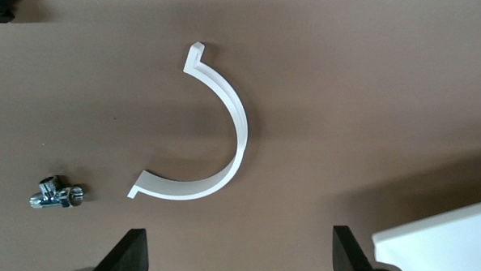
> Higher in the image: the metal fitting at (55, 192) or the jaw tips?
the metal fitting at (55, 192)
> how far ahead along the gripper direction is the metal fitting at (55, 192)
0.203 metres
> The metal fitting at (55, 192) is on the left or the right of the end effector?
left
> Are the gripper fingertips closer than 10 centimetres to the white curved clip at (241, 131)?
no
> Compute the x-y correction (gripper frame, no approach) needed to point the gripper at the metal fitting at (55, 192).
0.236 metres left / 0.049 metres down
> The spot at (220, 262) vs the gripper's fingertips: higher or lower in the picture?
lower
